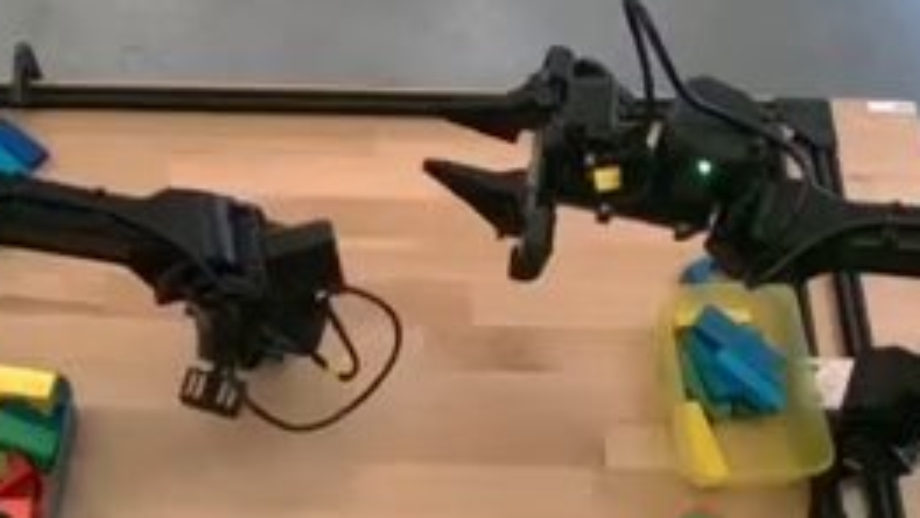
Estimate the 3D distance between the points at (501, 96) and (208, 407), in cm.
36.7
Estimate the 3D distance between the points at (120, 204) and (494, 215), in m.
0.271
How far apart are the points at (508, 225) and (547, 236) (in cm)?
4.6
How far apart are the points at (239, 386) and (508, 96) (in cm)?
34.4
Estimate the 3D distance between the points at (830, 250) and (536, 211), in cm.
20.5
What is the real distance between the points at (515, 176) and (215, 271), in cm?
22.8
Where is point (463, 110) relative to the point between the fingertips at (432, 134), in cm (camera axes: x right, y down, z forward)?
2.4, -1.9, 0.8
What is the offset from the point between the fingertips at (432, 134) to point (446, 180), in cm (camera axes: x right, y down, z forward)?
0.9, 3.5, -1.1
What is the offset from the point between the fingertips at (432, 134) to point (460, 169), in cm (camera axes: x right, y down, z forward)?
1.8, 2.8, -2.3
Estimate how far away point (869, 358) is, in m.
0.940
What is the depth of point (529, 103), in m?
0.820
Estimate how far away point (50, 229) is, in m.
0.745
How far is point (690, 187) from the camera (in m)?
0.764
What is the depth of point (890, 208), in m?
0.755
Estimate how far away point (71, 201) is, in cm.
76.7
